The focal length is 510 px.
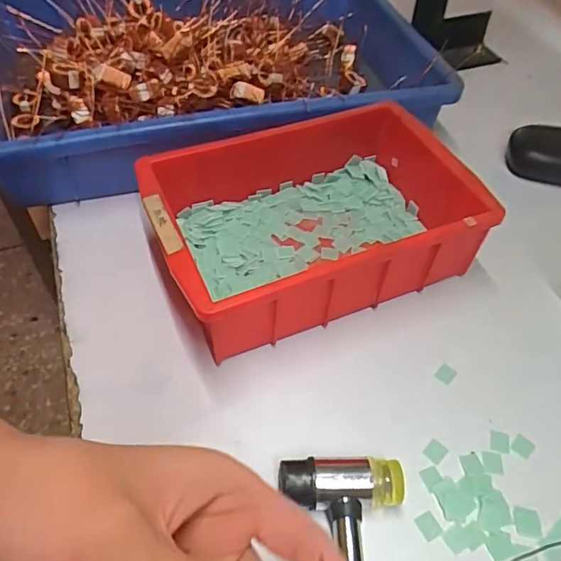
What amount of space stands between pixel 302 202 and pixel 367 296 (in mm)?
103

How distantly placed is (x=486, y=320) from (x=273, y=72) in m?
0.255

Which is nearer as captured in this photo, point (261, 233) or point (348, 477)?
point (348, 477)

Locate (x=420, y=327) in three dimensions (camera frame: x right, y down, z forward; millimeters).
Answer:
(89, 30, 325)

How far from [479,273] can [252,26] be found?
0.299 m

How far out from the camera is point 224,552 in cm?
16.7

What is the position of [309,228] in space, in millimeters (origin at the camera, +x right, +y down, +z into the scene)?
(21, -38, 373)

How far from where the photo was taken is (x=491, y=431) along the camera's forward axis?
0.285 metres

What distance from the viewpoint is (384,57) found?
52.4cm

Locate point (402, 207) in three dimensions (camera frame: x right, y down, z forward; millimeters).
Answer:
(92, -55, 383)

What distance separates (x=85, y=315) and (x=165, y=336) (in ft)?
0.175

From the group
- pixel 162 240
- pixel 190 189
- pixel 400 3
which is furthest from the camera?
pixel 400 3

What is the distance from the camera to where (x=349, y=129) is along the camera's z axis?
372 mm

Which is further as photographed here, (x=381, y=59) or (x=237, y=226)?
(x=381, y=59)

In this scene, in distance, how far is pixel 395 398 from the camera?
0.958ft

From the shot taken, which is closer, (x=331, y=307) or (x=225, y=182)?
(x=331, y=307)

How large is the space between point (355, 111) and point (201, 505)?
0.963 ft

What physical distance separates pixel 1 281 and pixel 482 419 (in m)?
1.183

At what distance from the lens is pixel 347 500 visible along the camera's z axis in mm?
243

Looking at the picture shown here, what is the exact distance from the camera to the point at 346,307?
321mm

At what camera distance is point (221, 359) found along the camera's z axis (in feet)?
0.994

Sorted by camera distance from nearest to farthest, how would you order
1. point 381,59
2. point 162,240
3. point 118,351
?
point 162,240, point 118,351, point 381,59

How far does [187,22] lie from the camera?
432 mm
